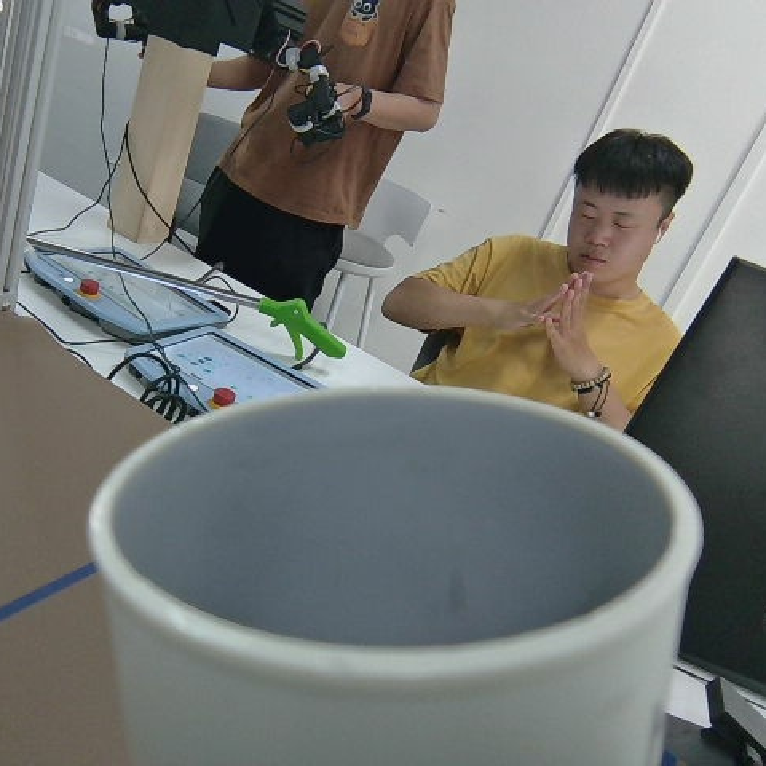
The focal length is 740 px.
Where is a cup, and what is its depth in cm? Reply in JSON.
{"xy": [420, 575], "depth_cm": 14.7}
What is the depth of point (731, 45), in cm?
204.2
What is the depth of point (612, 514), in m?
0.124
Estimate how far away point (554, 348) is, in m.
1.358
